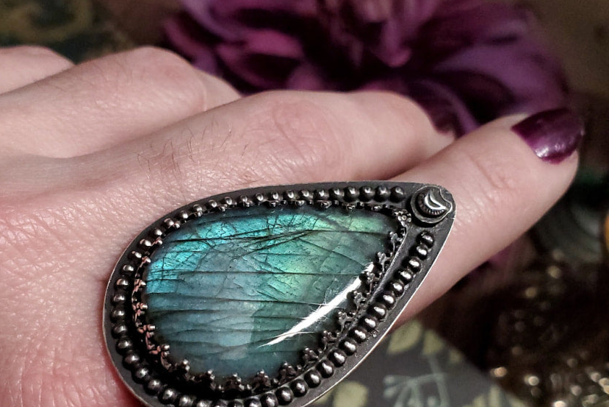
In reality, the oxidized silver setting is 3 centimetres wide.
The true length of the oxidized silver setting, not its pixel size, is 5 centimetres.
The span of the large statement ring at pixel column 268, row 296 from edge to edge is 3 centimetres.
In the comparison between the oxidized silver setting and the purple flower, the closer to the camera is the oxidized silver setting.
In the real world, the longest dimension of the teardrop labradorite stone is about 4 centimetres.
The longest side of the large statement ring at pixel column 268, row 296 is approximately 5 centimetres.
